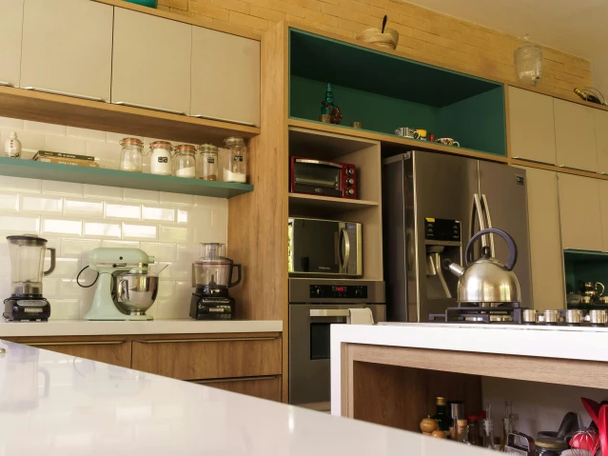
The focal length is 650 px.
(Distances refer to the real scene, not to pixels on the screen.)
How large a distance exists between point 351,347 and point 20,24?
2091 mm

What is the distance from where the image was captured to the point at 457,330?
56.3 inches

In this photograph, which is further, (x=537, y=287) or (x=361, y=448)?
(x=537, y=287)

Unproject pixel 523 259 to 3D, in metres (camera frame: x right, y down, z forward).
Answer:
(1.34, 0.19, 4.01)

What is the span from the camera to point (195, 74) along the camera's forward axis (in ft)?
10.6

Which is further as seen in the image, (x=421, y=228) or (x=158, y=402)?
(x=421, y=228)

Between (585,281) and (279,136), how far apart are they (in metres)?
3.15

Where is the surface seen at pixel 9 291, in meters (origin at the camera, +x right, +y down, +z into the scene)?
(-1.36, 0.30, 2.94)

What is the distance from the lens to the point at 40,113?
300 cm

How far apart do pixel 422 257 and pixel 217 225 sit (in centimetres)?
114

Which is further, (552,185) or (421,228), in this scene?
(552,185)

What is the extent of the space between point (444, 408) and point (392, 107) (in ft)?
9.29

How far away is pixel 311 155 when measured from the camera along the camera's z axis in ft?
12.7

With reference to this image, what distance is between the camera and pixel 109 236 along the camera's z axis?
10.7 ft

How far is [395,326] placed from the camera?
1684 millimetres

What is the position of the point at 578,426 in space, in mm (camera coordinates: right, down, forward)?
(688, 498, 1656)

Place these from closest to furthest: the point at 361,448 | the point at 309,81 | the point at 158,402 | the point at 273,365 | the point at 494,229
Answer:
1. the point at 361,448
2. the point at 158,402
3. the point at 494,229
4. the point at 273,365
5. the point at 309,81

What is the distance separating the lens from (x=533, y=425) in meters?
1.83

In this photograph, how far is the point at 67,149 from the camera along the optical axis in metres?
3.16

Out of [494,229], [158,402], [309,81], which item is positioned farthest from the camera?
[309,81]

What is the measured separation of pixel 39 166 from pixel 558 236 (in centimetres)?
322

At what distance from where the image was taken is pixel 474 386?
81.7 inches

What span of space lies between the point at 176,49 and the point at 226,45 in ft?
0.98
